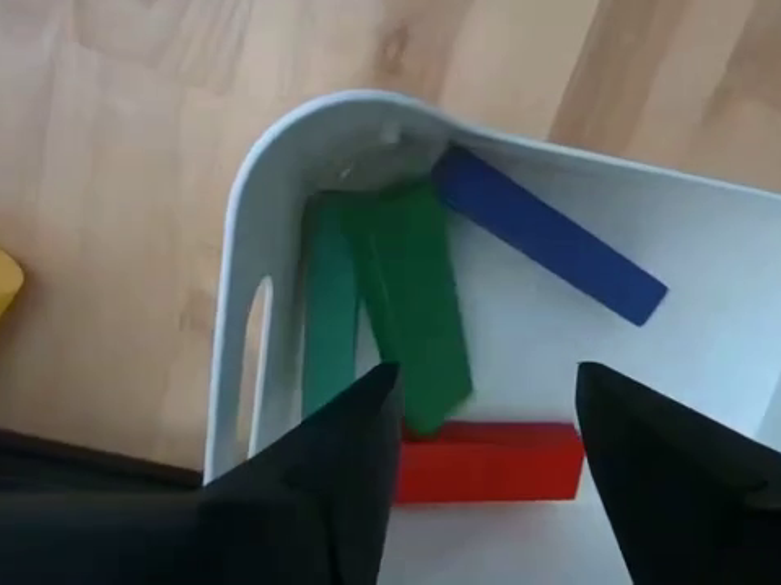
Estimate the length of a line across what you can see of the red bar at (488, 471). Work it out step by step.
True size ≈ 2.7 cm
Endpoints: (487, 422), (489, 500)
Size in pixels = √((489 - 487)² + (500 - 422)²) = 78 px
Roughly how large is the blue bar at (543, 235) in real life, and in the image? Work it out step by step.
True size ≈ 8.1 cm
Endpoints: (438, 165), (654, 309)
Size in pixels = √((654 - 438)² + (309 - 165)²) = 260 px
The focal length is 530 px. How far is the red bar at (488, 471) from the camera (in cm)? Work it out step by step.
Depth = focal length × true size / size in pixels = 530 × 2.7 / 78 = 18.3 cm
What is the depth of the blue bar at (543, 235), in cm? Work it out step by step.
Depth = focal length × true size / size in pixels = 530 × 8.1 / 260 = 16.5 cm
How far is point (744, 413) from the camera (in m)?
0.206
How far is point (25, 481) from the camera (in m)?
0.164
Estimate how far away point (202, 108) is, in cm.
15.3
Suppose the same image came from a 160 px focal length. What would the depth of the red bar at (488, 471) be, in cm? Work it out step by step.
Depth = focal length × true size / size in pixels = 160 × 2.7 / 78 = 5.5 cm
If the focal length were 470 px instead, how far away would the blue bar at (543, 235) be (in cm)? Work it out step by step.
Depth = focal length × true size / size in pixels = 470 × 8.1 / 260 = 14.6 cm
